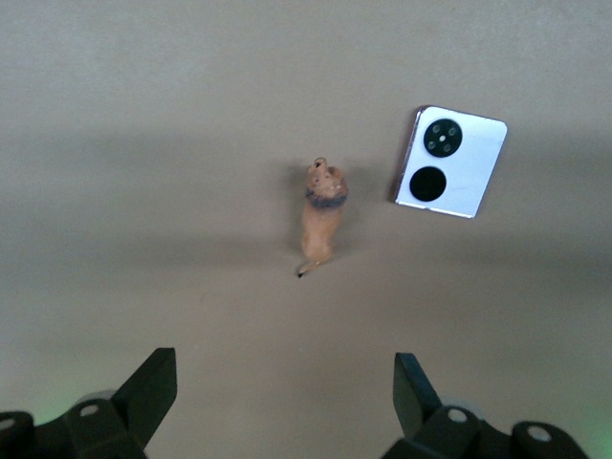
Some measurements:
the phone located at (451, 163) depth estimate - 0.310 m
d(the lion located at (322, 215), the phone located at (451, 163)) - 0.122 m
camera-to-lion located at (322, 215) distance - 0.280 m
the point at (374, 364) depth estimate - 0.408 m
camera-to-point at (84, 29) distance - 0.294 m
